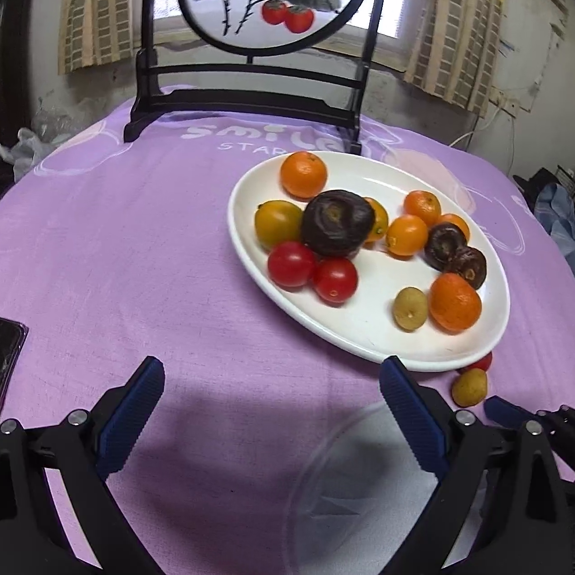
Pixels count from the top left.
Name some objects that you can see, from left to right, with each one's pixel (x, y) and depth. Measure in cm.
1. red cherry tomato: [291, 264]; 16.7 cm
2. orange citrus fruit: [303, 174]; 23.8 cm
3. red cherry tomato: [335, 280]; 16.8 cm
4. white oval plate: [364, 327]; 17.4 cm
5. orange citrus fruit: [380, 226]; 20.7 cm
6. orange citrus fruit: [407, 235]; 20.7 cm
7. orange citrus fruit: [425, 205]; 24.1 cm
8. dark brown mushroom: [444, 240]; 20.5 cm
9. orange citrus fruit: [454, 304]; 15.9 cm
10. orange citrus fruit: [455, 219]; 22.1 cm
11. dark brown mushroom: [470, 263]; 18.4 cm

